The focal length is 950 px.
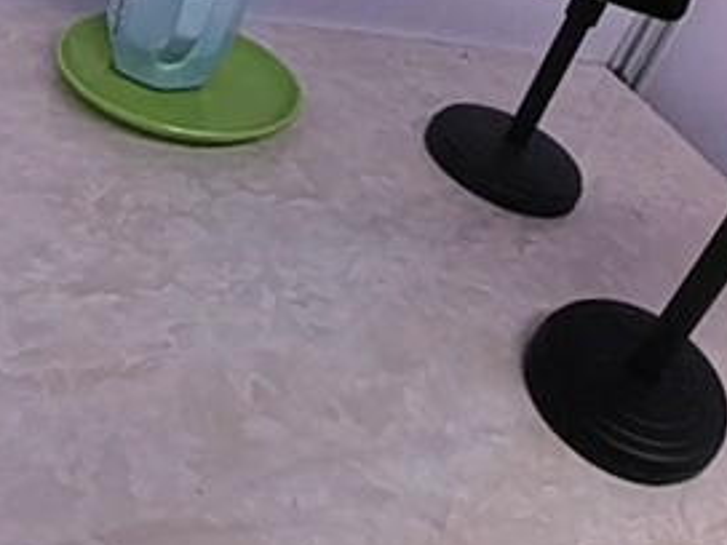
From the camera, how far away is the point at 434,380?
1.431ft

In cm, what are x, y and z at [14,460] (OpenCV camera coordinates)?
(-12.6, 6.6, 32.0)

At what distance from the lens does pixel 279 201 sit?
506mm

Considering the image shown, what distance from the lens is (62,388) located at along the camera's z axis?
35.4cm

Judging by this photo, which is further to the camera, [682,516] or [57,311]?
[682,516]

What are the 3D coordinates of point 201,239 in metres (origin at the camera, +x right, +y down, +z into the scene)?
(-0.079, -0.017, 0.458)

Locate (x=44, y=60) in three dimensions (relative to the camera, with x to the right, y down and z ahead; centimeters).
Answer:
(-19.2, -13.0, 54.1)

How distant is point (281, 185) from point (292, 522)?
0.23m

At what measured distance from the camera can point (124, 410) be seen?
356 millimetres

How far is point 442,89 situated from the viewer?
70.2 cm

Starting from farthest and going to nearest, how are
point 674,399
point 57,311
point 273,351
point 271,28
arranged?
point 271,28
point 674,399
point 273,351
point 57,311

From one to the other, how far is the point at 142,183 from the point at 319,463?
0.19 metres

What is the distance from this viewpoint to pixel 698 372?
495mm

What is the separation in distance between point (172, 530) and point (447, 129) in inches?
14.66

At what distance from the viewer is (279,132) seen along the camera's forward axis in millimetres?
565

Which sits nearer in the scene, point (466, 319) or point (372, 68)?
point (466, 319)

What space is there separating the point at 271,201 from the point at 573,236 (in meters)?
0.21

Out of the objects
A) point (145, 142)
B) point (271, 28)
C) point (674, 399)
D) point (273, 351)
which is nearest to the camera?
point (273, 351)

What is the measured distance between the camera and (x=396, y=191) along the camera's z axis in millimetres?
562

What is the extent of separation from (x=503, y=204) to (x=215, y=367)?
0.26 metres

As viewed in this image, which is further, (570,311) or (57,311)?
(570,311)

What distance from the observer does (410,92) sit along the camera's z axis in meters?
0.68

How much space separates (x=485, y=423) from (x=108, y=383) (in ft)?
0.56
